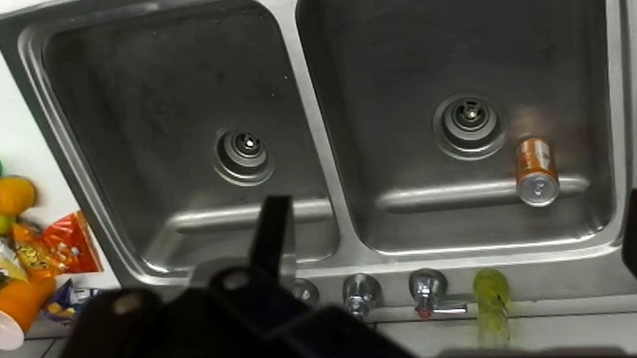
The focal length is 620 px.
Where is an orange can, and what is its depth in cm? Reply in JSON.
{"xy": [536, 171], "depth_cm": 84.5}
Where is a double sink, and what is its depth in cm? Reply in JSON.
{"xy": [309, 77], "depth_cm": 79.1}
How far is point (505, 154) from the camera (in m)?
0.918
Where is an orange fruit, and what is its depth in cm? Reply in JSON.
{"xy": [12, 194], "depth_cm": 96.5}
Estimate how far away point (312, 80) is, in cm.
79.6
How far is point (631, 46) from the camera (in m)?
0.688
